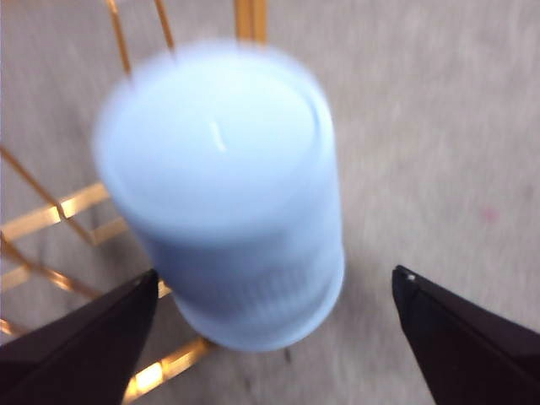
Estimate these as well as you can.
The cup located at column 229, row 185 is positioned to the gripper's left.
